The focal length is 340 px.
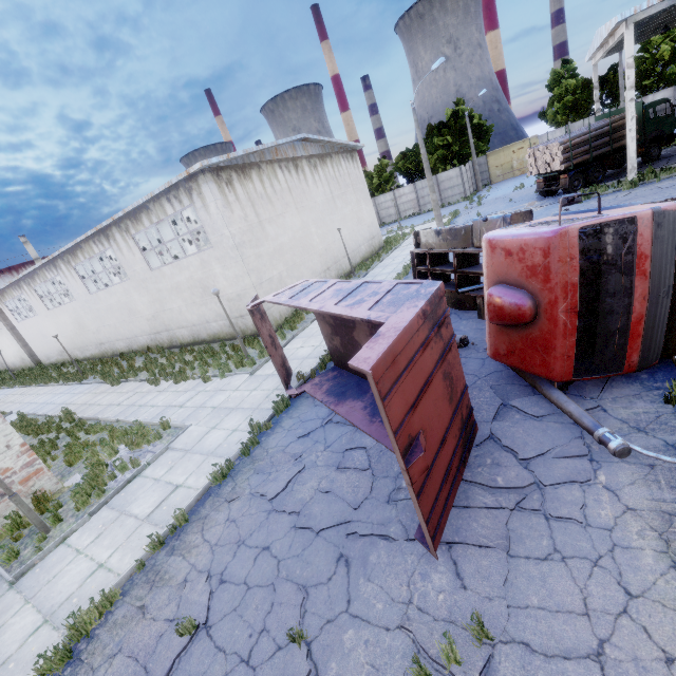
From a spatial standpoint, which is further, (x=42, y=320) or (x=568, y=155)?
(x=42, y=320)

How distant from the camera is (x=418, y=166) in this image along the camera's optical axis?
143 feet

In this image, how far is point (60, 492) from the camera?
10.1 m

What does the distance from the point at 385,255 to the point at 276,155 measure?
11.0 meters

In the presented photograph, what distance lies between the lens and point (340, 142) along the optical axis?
23.5 meters

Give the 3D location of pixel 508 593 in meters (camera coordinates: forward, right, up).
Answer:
(4.10, 2.07, -3.09)

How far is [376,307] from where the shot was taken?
5.49 m

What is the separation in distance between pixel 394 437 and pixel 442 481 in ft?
6.02

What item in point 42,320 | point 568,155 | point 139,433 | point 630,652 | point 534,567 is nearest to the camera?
point 630,652

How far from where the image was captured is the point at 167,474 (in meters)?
8.99

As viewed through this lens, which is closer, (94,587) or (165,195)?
(94,587)

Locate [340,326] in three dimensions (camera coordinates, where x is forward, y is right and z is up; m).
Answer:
(9.36, 0.07, 0.31)

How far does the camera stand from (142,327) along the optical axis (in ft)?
74.2

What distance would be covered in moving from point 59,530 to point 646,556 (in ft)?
38.2

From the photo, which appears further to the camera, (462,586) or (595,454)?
(595,454)

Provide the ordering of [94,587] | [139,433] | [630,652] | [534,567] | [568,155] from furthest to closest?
[568,155] > [139,433] > [94,587] > [534,567] > [630,652]

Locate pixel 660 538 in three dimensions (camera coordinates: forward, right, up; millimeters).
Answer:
(4070, 3886, -2410)

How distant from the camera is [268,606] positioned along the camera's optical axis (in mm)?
4938

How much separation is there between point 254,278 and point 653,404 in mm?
14674

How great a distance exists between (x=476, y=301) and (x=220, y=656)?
10.2 meters

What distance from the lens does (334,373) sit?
421 inches

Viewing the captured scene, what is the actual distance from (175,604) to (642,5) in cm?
2860

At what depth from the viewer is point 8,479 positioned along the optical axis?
9445 millimetres
